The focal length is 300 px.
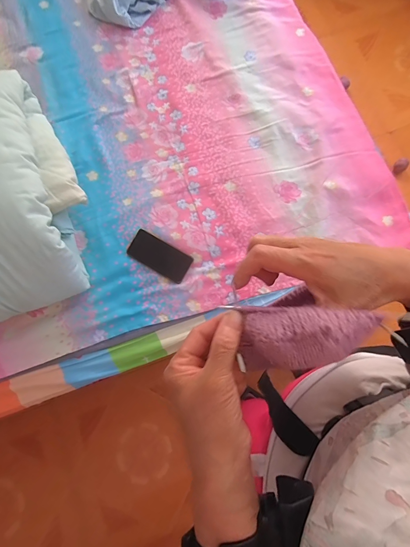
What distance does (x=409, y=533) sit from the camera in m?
0.162

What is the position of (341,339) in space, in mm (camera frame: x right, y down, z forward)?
(98, 48, 215)

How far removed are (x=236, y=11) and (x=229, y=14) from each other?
24mm

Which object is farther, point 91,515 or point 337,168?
point 91,515

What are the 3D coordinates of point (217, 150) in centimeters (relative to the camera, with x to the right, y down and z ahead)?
(3.6, -34.0, 82.8)

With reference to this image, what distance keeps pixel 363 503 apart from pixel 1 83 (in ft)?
3.022

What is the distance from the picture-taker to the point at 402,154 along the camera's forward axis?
53.33 inches

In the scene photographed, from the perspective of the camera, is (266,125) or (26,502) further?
(26,502)

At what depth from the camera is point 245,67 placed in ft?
2.880

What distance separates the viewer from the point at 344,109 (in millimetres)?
843

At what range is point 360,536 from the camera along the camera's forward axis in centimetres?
17.4

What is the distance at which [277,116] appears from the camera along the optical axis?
831 millimetres

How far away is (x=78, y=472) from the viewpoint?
115.4 cm

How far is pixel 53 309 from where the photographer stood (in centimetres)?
74.9

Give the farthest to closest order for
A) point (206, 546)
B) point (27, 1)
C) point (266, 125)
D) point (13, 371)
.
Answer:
point (27, 1)
point (266, 125)
point (13, 371)
point (206, 546)

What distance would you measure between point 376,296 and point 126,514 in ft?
4.316

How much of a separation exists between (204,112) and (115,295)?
0.571 m

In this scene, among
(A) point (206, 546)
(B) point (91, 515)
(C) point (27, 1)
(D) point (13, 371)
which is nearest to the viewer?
(A) point (206, 546)

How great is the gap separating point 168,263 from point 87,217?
25.2 cm

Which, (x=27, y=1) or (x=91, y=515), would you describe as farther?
(x=91, y=515)

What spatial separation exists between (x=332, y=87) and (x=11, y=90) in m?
0.832

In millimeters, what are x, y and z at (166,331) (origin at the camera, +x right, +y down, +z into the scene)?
(-97, 145, 749)

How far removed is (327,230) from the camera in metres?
0.777
